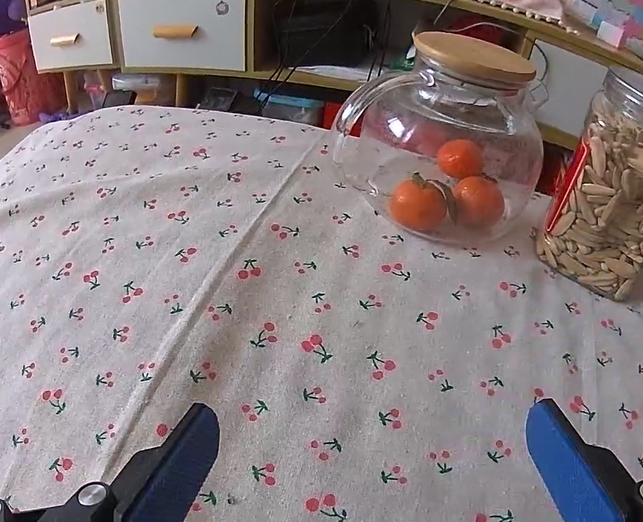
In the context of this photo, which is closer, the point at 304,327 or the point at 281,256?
the point at 304,327

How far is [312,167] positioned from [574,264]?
0.219 m

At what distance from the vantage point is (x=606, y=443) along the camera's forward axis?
7.01 inches

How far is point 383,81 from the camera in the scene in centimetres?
22.8

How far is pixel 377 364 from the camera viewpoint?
8.58 inches

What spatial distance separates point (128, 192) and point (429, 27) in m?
0.714

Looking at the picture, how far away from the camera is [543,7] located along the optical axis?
0.590m

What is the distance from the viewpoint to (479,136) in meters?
0.245

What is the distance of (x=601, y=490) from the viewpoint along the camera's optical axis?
0.199 ft

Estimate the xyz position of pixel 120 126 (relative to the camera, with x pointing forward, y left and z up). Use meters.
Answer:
(0.394, 0.219, 0.146)

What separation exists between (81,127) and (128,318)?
306 millimetres

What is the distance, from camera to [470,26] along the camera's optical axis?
24.96 inches

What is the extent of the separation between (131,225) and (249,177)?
0.099m

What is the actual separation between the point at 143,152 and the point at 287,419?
11.19 inches

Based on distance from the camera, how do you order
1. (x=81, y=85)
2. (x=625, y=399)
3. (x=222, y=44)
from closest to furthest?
(x=625, y=399) → (x=222, y=44) → (x=81, y=85)

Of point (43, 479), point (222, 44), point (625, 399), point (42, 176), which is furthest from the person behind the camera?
point (222, 44)

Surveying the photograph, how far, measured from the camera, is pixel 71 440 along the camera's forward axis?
0.566 feet

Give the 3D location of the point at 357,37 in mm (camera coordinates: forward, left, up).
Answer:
(785, -62, 474)

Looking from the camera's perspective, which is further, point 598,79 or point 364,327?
point 598,79

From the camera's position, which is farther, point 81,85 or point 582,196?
point 81,85

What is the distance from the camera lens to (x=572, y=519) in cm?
6.9

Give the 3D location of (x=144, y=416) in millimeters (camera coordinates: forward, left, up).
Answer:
(186, 91, -75)

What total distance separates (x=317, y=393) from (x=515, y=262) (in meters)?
0.171
